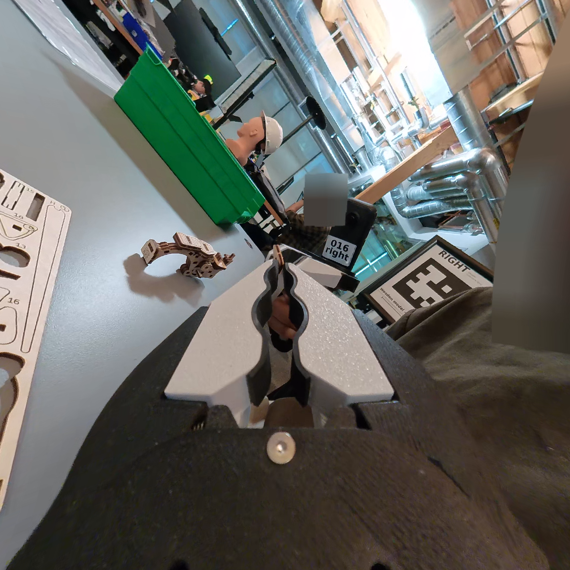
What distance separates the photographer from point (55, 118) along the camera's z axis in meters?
0.221

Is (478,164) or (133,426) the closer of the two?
(133,426)

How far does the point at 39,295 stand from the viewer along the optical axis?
112 millimetres

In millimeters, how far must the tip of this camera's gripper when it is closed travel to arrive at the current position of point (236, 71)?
6529

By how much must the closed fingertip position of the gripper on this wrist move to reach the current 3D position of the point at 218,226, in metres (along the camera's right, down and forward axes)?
(-0.133, -0.101, 0.323)

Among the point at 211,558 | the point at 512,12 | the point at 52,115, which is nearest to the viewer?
the point at 211,558

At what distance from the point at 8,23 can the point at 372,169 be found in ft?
15.005

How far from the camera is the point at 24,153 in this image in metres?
0.163

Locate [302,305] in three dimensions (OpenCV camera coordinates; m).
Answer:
(0.007, 0.008, 0.099)

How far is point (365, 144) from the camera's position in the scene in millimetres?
4279

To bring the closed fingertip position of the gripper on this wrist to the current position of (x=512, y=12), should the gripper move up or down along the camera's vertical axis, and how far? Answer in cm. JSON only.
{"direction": "up", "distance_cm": 226.1}

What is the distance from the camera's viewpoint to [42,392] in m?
0.094

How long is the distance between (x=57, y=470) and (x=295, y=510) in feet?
0.315

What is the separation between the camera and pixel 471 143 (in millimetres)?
2282

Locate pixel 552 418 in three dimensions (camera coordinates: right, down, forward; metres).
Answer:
(0.196, 0.097, 0.175)

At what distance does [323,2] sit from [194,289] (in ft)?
17.343

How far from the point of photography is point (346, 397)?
2.52 inches

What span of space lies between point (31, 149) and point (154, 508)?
244 mm

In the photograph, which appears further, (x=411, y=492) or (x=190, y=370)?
(x=190, y=370)

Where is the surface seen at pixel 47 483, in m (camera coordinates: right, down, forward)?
(-0.080, 0.067, 0.080)

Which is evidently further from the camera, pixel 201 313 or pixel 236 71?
pixel 236 71

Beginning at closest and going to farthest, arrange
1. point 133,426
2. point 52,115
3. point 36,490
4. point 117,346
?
1. point 133,426
2. point 36,490
3. point 117,346
4. point 52,115

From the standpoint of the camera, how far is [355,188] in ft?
16.161

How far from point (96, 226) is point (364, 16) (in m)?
4.904

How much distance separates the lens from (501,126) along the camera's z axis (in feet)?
7.996

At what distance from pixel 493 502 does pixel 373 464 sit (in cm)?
2.3

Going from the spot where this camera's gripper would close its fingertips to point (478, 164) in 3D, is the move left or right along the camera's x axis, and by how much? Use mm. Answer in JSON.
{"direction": "right", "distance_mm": 1708}
